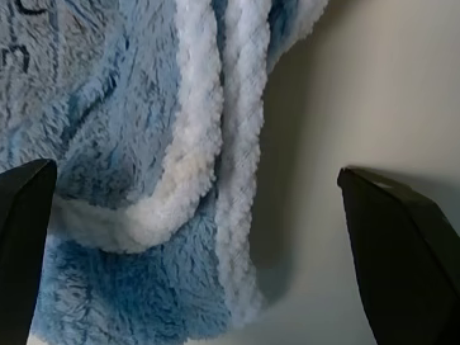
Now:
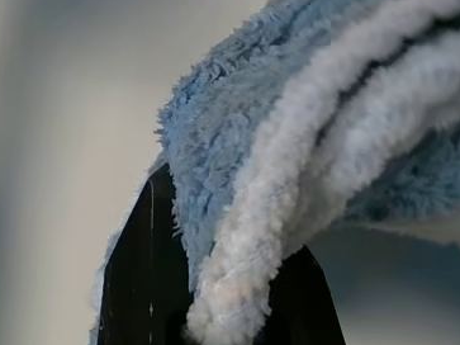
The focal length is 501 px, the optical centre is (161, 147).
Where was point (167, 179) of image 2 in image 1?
on the gripper
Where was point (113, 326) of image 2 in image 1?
on the gripper
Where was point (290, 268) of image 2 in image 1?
on the gripper
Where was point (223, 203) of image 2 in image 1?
moved
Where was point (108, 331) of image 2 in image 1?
on the gripper
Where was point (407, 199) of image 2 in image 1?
on the gripper
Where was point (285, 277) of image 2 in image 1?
on the gripper
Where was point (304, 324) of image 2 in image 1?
on the gripper
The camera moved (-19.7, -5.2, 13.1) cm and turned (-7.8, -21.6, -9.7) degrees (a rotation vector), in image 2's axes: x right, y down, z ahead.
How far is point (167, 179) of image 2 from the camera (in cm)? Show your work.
Match in image 1: it moves with the camera, so can't triangulate
Estimated depth ≈ 10.3 cm
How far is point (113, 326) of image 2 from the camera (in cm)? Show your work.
Match in image 1: it moves with the camera, so can't triangulate
Estimated depth ≈ 7.9 cm
